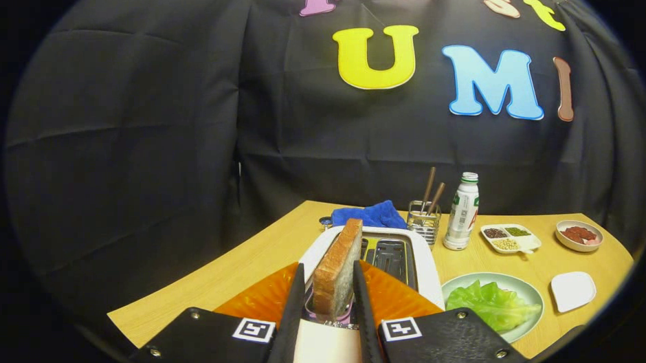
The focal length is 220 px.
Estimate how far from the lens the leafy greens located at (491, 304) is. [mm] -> Estimated at 219 mm.
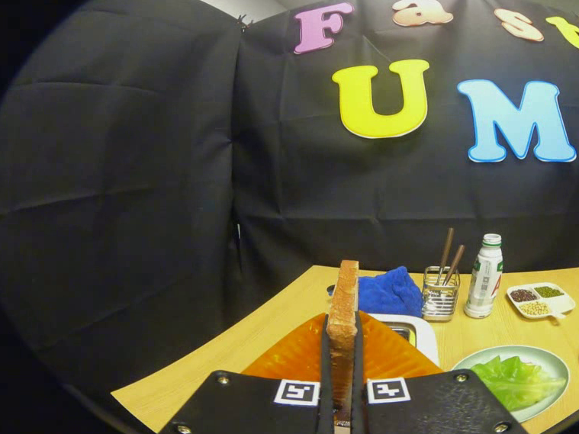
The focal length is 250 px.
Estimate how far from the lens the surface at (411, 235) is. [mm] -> Estimated at 667 mm.
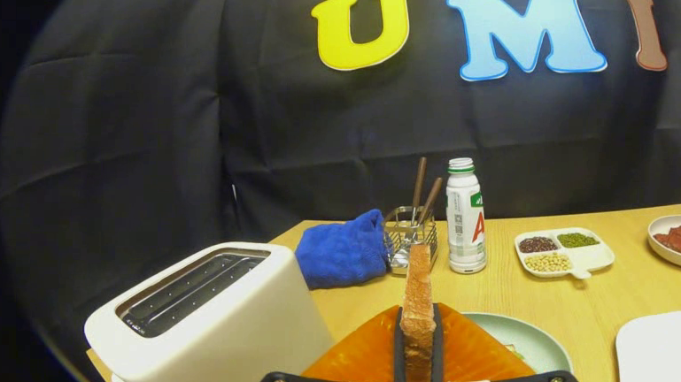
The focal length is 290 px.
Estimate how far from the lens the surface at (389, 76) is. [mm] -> Estimated at 674 mm.
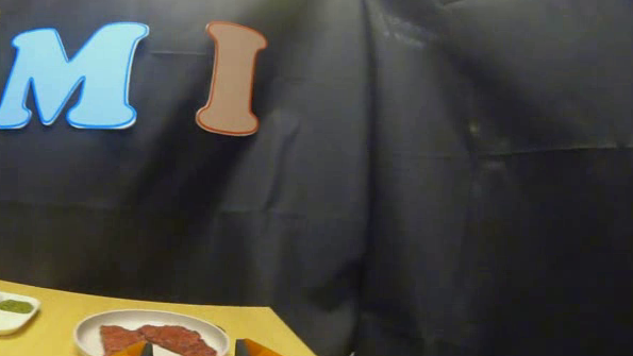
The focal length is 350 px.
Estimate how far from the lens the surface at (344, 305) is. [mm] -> Estimated at 776 mm.
